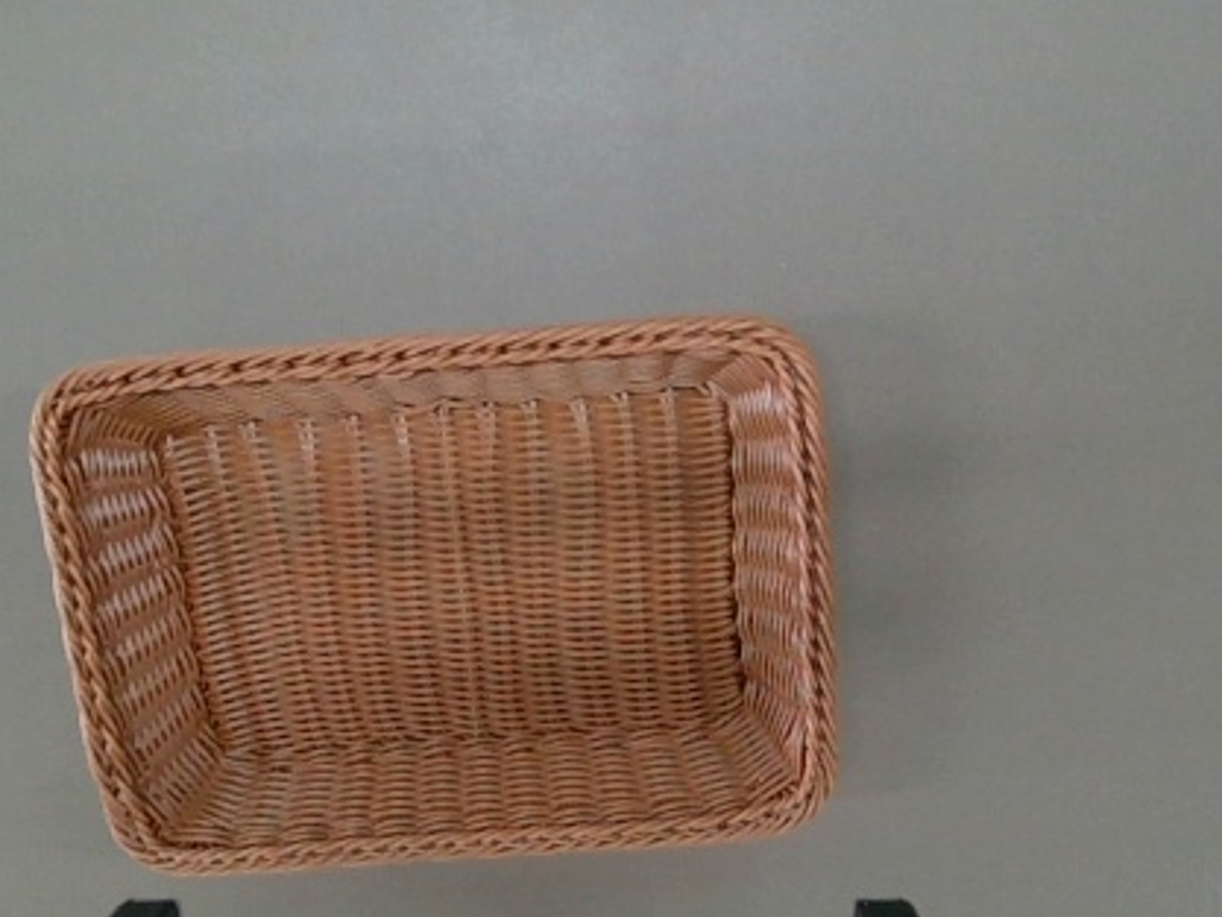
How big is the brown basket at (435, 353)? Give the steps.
Real size ~ 34.2 cm
Edge pixels: (61, 625), (830, 569)
Size in pixels = sqrt((830 - 61)**2 + (625 - 569)**2) = 771 px
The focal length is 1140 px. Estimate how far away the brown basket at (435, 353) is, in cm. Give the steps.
Distance = focal length * real size / size in pixels = 1140 * 34.2 / 771 = 50.6 cm
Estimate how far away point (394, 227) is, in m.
0.530
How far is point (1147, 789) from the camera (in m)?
0.592
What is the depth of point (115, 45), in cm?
51.3
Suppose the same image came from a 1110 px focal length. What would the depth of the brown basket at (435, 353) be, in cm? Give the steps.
Distance = focal length * real size / size in pixels = 1110 * 34.2 / 771 = 49.2 cm
